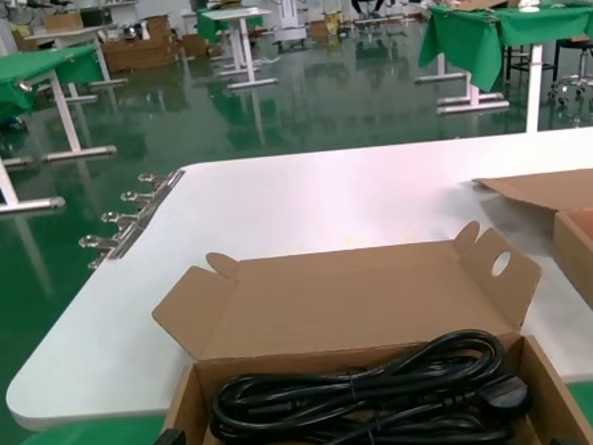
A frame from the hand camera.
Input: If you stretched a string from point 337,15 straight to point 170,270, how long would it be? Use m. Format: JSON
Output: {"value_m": 6.44}
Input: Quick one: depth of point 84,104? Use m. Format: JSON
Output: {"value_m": 5.48}
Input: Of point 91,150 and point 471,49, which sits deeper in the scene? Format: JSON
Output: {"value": "point 91,150"}
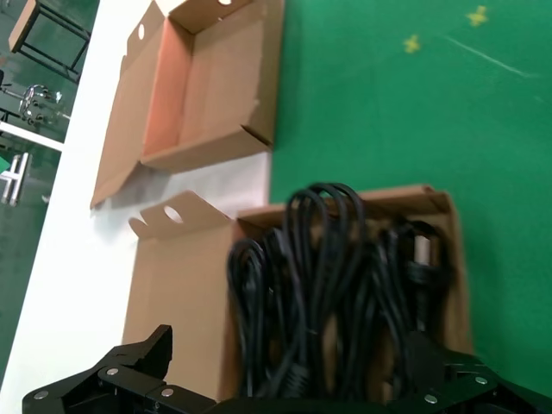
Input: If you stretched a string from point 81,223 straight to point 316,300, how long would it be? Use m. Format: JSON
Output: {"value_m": 0.51}
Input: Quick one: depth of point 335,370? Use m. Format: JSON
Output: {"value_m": 0.27}
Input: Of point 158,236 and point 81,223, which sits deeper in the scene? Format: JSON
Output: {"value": "point 81,223"}
